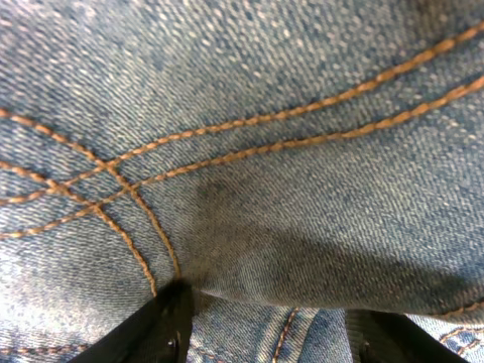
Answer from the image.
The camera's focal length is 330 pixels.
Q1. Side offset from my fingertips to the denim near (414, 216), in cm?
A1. right 3.1 centimetres

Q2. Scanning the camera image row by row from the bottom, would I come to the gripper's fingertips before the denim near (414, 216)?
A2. yes

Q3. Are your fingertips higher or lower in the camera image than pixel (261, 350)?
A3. higher

